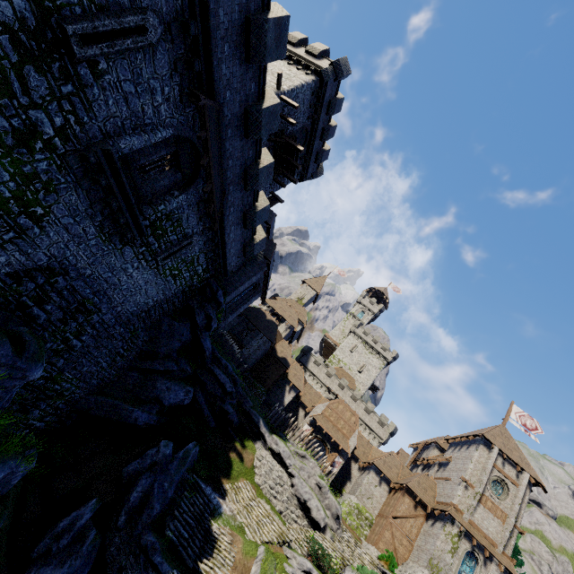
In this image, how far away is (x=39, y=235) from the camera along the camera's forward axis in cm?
993

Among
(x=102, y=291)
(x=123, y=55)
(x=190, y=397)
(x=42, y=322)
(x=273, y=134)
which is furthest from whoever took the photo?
(x=273, y=134)

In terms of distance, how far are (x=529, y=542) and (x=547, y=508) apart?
18353 mm

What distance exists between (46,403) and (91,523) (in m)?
6.13

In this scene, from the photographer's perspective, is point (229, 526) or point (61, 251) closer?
point (61, 251)

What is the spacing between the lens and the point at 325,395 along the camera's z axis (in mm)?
52250

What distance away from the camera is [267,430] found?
26.6 metres

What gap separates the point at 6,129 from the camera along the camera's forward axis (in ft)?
25.0

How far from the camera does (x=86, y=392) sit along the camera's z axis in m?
16.4

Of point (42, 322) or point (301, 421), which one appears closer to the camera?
point (42, 322)

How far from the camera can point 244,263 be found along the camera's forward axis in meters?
21.7

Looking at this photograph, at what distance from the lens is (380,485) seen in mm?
32969

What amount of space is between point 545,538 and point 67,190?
111472 millimetres

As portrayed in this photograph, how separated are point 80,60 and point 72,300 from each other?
8.79 meters

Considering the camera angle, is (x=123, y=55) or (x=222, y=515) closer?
(x=123, y=55)

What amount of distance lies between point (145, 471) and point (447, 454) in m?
34.9

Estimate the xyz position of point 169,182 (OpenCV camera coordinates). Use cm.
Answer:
(-533, -472, 1297)

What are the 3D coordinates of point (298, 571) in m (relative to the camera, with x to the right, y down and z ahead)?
(0.68, 17.24, 17.38)

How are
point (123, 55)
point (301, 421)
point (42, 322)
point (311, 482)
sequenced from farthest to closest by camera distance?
1. point (301, 421)
2. point (311, 482)
3. point (42, 322)
4. point (123, 55)

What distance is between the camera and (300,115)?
2505 centimetres

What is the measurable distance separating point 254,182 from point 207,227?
12.0 feet

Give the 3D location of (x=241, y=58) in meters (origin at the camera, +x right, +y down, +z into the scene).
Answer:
(-1.71, -8.64, 10.86)

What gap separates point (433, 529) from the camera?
27.6 metres
